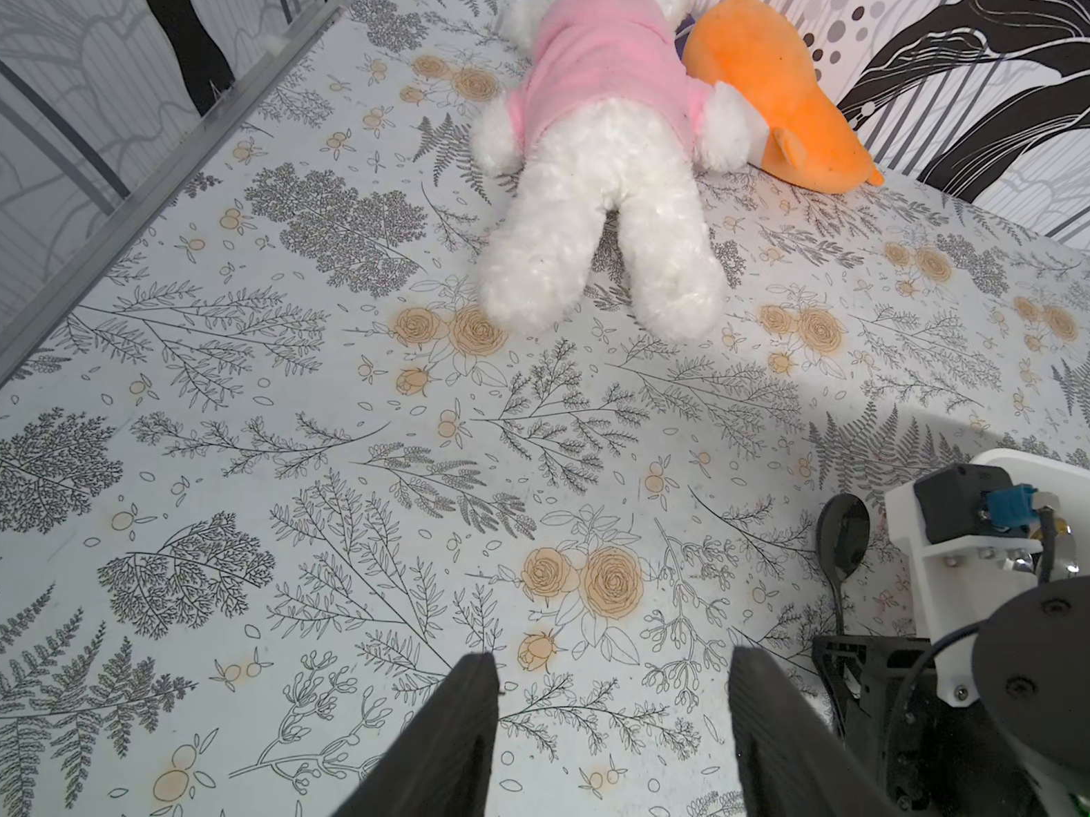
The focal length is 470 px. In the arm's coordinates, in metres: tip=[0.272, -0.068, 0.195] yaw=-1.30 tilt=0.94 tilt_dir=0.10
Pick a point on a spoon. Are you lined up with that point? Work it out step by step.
Spoon: pixel (842, 539)
Where the gripper would land if lowered straight down: (532, 653)
Offset right in the picture ≈ 0.195 m
Offset up in the picture ≈ 0.063 m
Picture right, in the arm's axes = (cos(yaw), sin(yaw)) = (cos(-1.30), sin(-1.30)) = (0.267, -0.964)
Picture up, in the arm's axes = (-sin(yaw), cos(yaw)) = (0.964, 0.267)
Move = offset right × picture right + offset up × picture up = 0.195 × (0.267, -0.964) + 0.063 × (0.964, 0.267) = (0.113, -0.171) m
New position = tip + move = (0.272, -0.068) + (0.113, -0.171) = (0.385, -0.239) m
Distance to move = √(0.113² + (-0.171)²) = 0.205 m
Lined up (within 0.02 m)? 0.205 ≥ 0.02, so no
